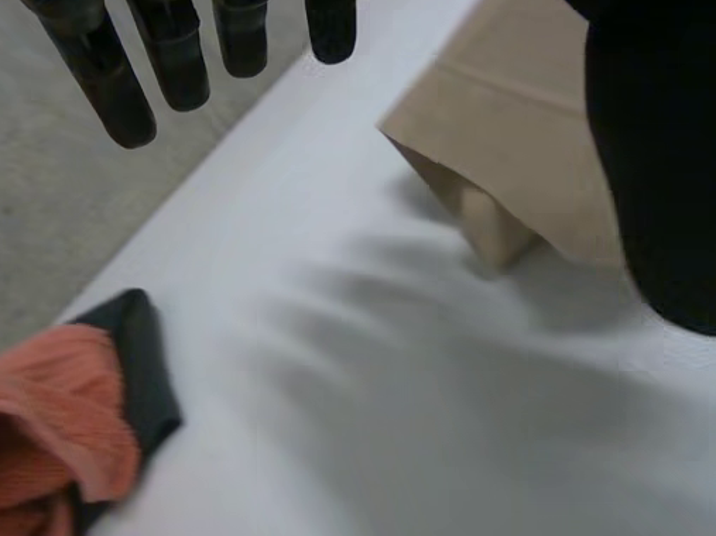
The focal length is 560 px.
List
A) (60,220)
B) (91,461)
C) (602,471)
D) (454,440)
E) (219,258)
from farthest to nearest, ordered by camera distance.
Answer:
1. (60,220)
2. (219,258)
3. (91,461)
4. (454,440)
5. (602,471)

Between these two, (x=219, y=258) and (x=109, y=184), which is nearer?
(x=219, y=258)

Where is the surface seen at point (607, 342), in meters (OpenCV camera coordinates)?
(0.069, 0.020, 0.153)

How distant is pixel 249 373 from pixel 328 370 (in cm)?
4.9

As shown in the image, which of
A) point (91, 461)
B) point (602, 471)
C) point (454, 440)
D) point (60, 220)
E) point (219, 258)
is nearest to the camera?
point (602, 471)

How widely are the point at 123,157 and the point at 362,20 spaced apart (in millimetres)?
284

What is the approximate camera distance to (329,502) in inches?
6.78

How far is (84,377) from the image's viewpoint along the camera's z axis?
0.286 meters

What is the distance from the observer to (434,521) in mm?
148

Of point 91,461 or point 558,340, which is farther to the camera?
point 91,461

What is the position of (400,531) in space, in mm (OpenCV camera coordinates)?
(11, 72, 152)

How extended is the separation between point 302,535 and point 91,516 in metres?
0.130

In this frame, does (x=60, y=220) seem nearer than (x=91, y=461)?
No

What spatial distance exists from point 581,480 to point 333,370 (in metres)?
0.103

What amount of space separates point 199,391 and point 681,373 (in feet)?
0.660

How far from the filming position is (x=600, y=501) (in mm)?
127

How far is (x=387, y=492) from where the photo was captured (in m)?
0.162

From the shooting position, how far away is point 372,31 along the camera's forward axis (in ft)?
1.698

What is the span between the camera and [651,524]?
0.388ft

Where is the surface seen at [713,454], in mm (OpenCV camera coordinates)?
(77, 40, 120)

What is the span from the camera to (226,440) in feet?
0.735

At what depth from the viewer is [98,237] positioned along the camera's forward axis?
1.803 feet

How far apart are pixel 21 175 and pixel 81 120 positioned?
76 millimetres
